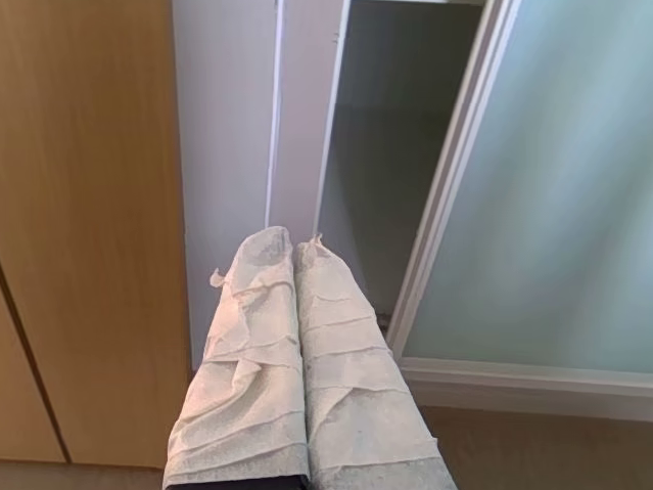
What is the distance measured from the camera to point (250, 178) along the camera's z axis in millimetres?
636

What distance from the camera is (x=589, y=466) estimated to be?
0.916 meters

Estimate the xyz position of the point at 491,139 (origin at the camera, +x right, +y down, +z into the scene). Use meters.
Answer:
(0.149, -0.097, 0.658)

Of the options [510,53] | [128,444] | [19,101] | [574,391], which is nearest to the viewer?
[19,101]

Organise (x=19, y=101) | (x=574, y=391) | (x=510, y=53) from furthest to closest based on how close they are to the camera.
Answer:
(x=574, y=391) → (x=510, y=53) → (x=19, y=101)

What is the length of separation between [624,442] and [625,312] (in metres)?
0.222

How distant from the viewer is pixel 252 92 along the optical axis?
1.874 feet

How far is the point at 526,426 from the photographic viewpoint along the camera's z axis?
0.945m

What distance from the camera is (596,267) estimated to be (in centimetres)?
78.4

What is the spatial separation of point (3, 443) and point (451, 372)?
0.574m

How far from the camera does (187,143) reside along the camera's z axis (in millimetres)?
601

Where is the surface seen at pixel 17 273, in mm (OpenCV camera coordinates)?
(-262, 23, 537)

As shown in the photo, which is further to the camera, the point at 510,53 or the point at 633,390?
the point at 633,390

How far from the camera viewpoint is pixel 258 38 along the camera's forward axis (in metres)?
0.540

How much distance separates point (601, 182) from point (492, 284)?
0.164 m

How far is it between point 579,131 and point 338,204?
0.450m

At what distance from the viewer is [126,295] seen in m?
0.566

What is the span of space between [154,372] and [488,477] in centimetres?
47.2

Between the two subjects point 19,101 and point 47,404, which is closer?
point 19,101

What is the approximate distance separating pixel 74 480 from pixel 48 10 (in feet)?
2.042

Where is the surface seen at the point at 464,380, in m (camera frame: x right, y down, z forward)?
(0.178, 0.179, 0.910)

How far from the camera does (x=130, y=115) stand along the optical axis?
43.6 cm

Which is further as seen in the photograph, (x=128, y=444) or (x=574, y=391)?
(x=574, y=391)
